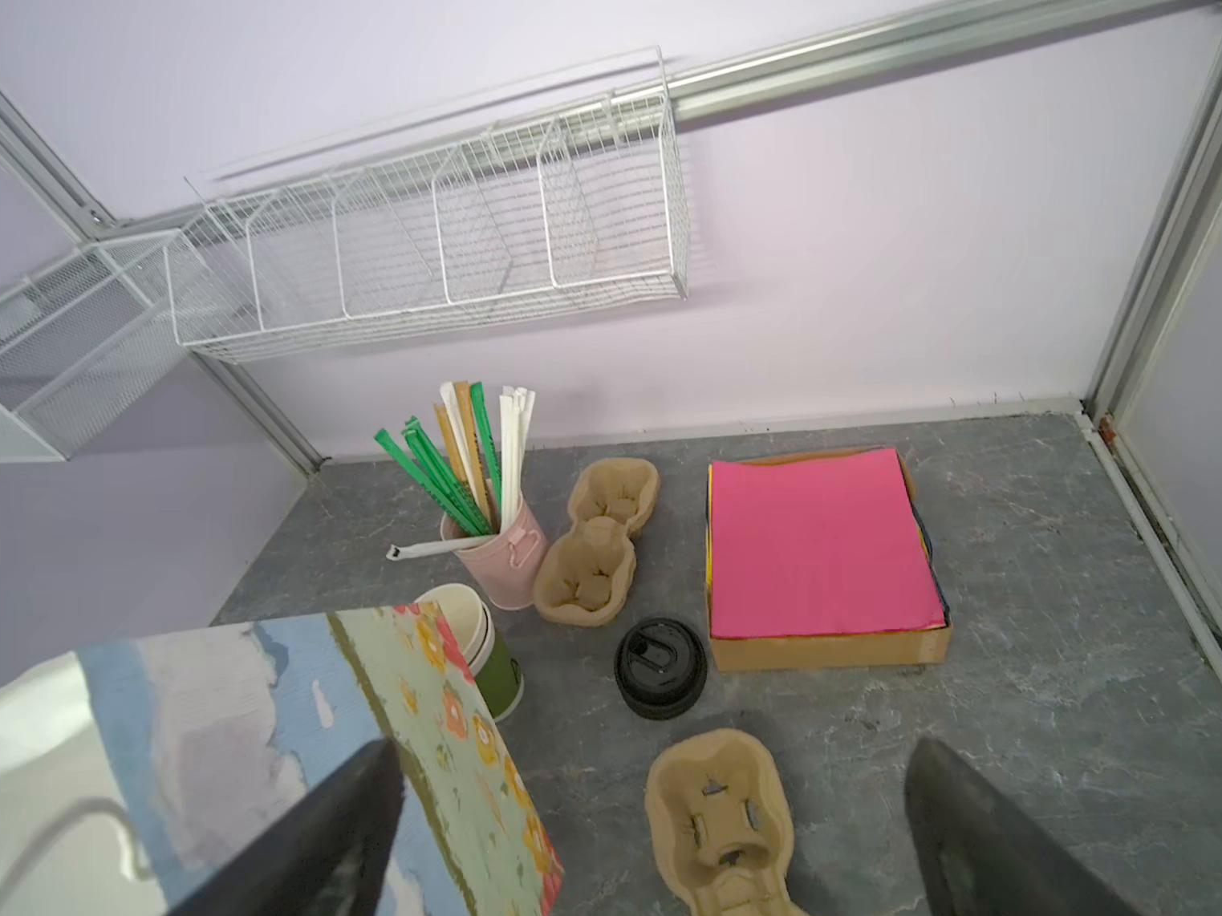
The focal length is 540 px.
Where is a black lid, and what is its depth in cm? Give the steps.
Pixel: (661, 656)
Edges: (620, 688), (702, 646)
Size in pixels = sqrt((702 - 620)^2 + (688 - 646)^2) = 92 px
True size ≈ 8.6 cm
Depth = focal length * true size / size in pixels = 540 * 8.6 / 92 = 50.5 cm
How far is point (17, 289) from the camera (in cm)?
60.2
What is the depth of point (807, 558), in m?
0.532
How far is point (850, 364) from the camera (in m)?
0.684
